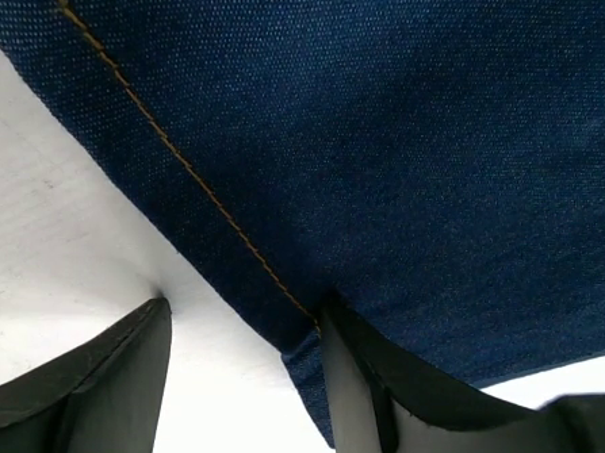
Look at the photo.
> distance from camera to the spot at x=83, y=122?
0.103 m
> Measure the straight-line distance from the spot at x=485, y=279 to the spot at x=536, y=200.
0.027 m
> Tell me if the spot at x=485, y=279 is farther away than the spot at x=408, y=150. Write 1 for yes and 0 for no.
1
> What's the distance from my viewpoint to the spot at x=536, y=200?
0.137 m
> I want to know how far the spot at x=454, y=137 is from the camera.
0.119 m
